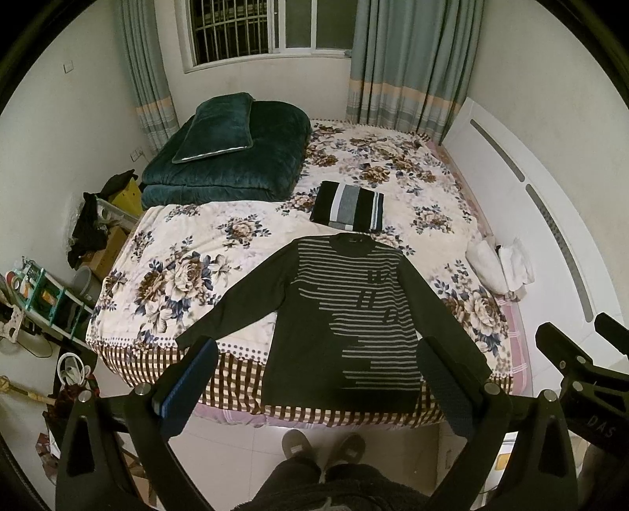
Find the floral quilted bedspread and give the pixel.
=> (x=188, y=251)
